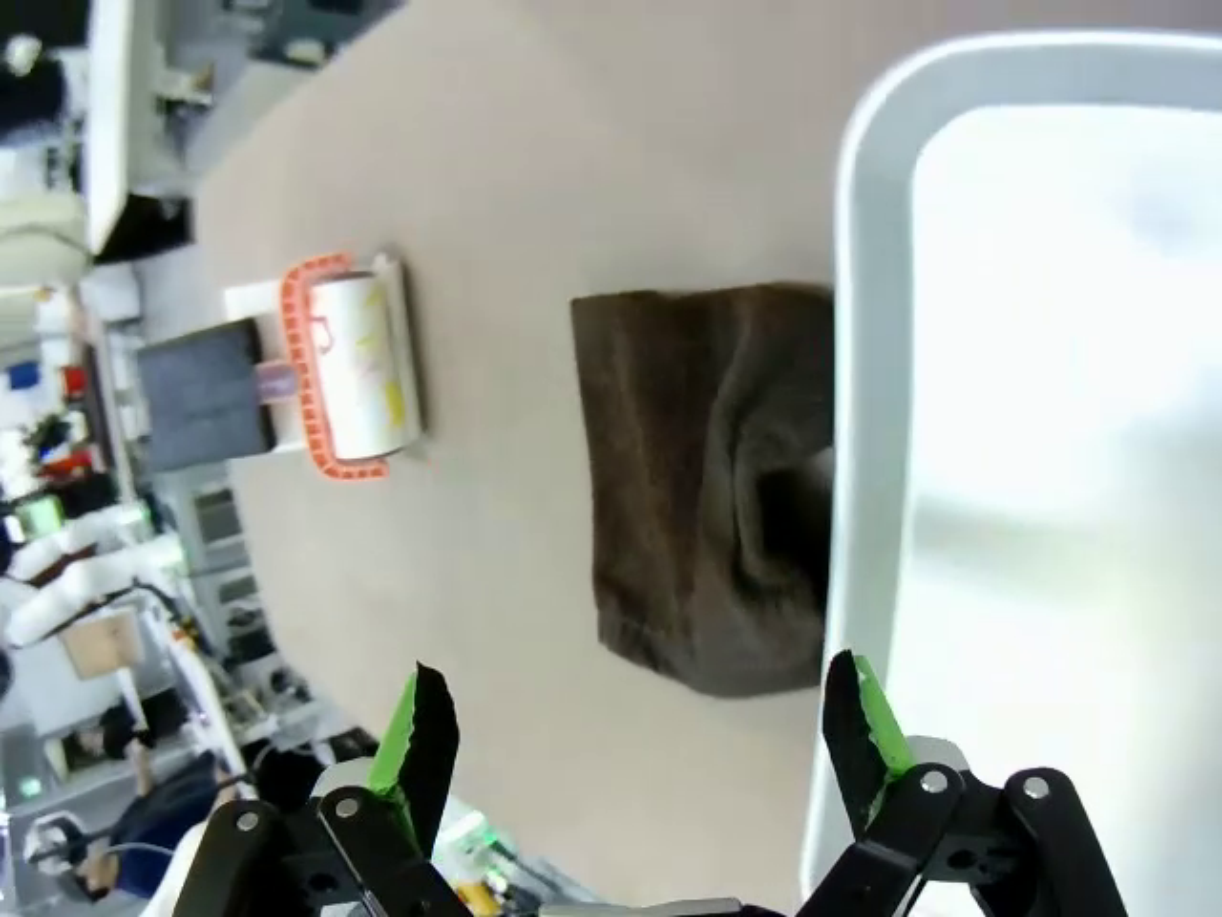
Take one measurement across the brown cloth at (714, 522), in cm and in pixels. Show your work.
Real span ~ 15.9 cm
Edge pixels: (701, 292), (724, 695)
Span in pixels = sqrt((724 - 701)**2 + (695 - 292)**2) = 404 px
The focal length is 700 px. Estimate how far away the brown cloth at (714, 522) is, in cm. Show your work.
Depth = focal length * real span / span in pixels = 700 * 15.9 / 404 = 27.5 cm
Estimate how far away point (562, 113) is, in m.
0.28
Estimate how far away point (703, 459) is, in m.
0.26
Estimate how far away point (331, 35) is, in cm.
150.0
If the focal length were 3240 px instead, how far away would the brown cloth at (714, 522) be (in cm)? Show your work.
Depth = focal length * real span / span in pixels = 3240 * 15.9 / 404 = 127.5 cm
